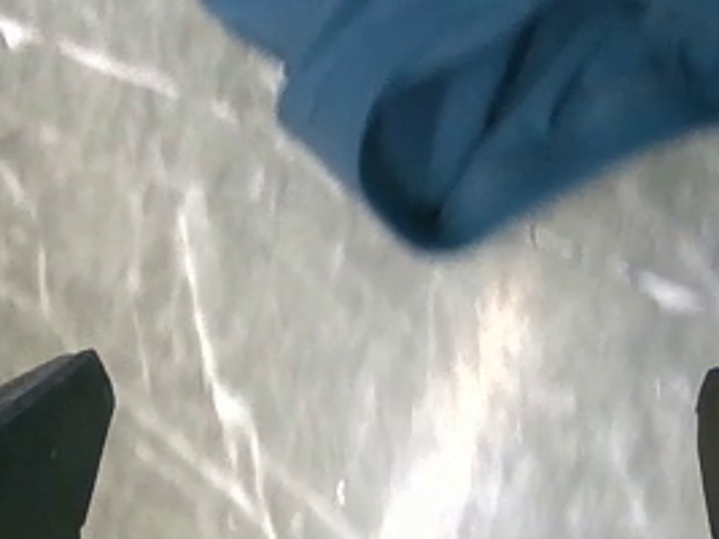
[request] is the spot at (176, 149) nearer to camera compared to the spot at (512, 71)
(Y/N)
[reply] N.
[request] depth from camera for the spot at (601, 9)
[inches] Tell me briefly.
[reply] Close to 13.6 inches.
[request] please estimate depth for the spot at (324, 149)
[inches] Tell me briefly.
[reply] About 13.5 inches.
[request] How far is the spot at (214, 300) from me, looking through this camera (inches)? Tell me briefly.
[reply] Around 17.4 inches.
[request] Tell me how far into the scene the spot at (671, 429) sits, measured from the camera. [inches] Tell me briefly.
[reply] It's 15.2 inches away.
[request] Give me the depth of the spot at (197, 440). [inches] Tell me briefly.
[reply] It's roughly 17.6 inches from the lens.
